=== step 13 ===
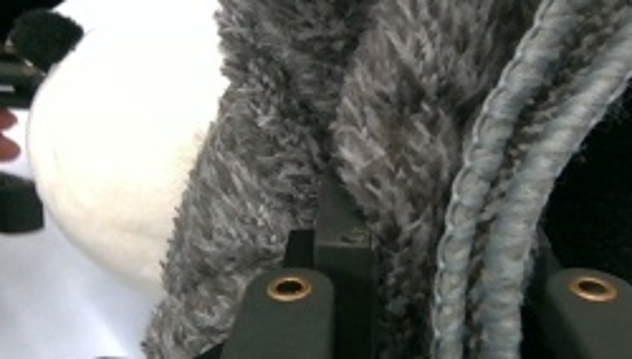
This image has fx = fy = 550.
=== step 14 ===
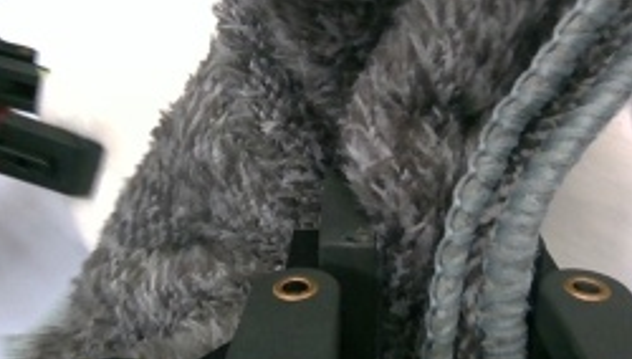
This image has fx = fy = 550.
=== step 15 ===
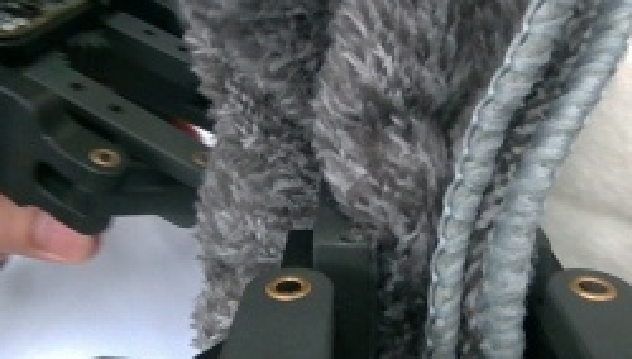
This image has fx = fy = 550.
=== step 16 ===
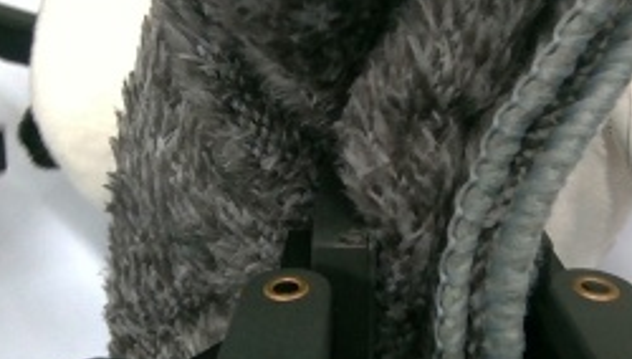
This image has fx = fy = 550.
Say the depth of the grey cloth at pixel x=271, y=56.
8.8 cm
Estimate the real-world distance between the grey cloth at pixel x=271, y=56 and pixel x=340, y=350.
4.6 cm
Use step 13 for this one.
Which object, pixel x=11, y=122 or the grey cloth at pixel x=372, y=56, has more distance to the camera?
pixel x=11, y=122
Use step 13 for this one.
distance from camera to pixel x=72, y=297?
31.2 cm
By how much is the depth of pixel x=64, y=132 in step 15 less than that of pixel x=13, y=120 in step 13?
15.8 cm
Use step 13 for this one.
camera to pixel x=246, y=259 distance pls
11.0 cm
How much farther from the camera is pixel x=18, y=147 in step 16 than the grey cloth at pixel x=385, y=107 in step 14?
24.4 cm
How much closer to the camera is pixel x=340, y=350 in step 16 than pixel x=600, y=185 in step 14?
14.5 cm
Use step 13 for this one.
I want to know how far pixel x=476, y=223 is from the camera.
7.2 cm
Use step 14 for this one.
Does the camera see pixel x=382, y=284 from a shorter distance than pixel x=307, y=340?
nope
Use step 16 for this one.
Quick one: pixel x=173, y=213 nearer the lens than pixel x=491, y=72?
nope
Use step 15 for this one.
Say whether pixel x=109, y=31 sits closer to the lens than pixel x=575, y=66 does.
nope
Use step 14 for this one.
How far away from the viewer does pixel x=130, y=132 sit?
35.2 cm
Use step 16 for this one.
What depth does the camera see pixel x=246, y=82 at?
9.3 cm
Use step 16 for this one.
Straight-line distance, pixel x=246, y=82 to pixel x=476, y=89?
3.9 cm
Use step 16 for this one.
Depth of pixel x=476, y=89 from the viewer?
7.3 cm
